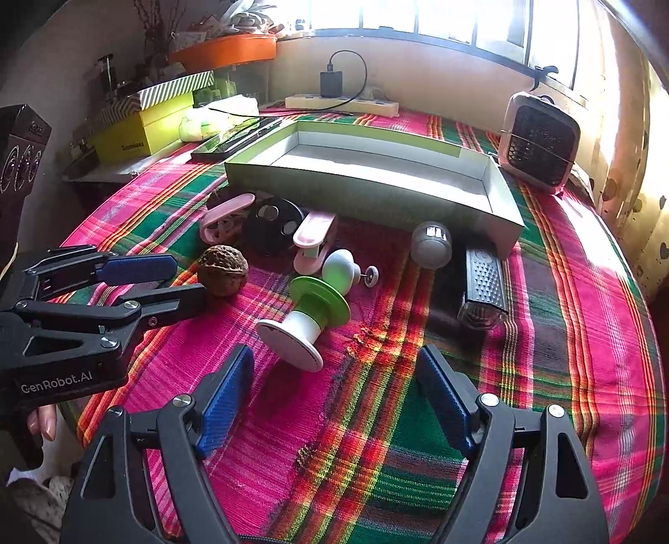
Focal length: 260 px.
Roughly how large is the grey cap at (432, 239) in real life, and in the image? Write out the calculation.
True size ≈ 3.1 cm
Opposite edges: (428, 269), (435, 221)
Apparent size = √((435 - 428)² + (269 - 221)²) = 49 px
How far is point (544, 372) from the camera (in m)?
0.11
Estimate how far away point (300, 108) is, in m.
0.49
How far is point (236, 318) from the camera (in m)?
0.14
